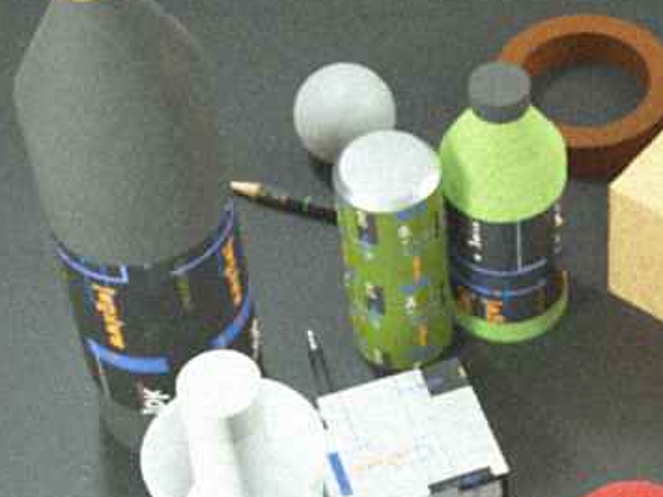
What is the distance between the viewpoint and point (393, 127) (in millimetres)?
1297

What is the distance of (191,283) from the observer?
1093mm

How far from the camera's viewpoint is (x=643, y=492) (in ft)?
3.522

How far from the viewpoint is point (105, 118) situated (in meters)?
1.009

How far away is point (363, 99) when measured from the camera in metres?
1.274

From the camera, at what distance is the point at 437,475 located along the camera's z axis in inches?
44.64

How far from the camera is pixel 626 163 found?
1291 mm

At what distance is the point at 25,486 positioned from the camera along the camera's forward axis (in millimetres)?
1188
